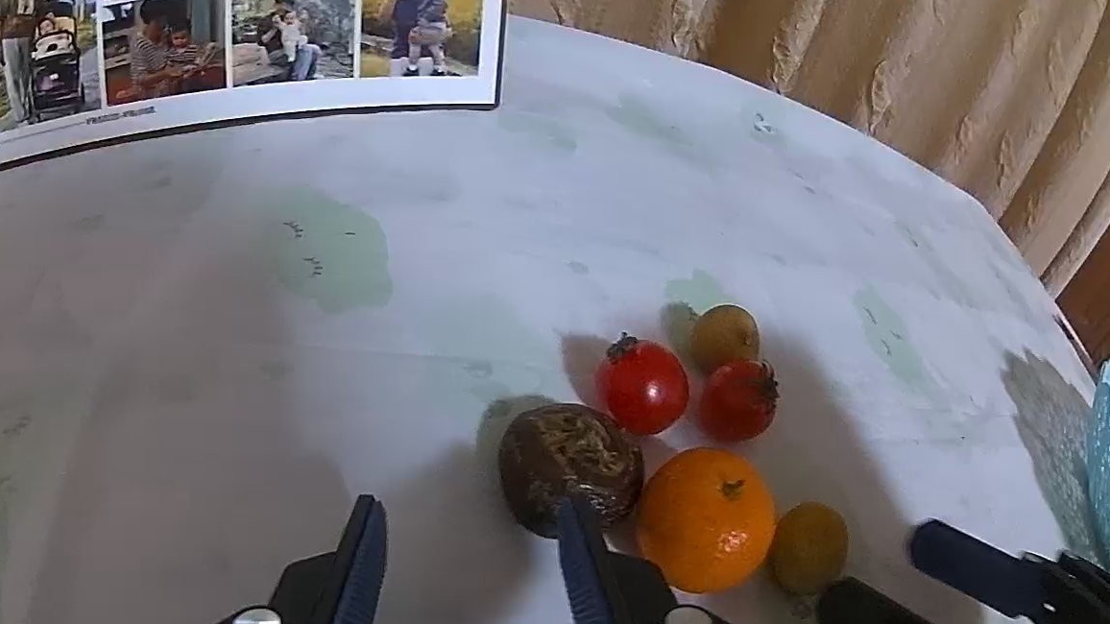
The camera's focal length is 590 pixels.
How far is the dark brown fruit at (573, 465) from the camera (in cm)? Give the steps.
Physical size ≈ 3.9 cm
Edge pixels: (501, 481), (640, 451)
Apparent size = sqrt((640 - 501)^2 + (481 - 451)^2) = 142 px
Distance from the camera = focal length * physical size / apparent size = 590 * 3.9 / 142 = 16.2 cm
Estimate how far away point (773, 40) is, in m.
0.523
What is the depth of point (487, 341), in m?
0.196
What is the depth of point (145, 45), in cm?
22.1
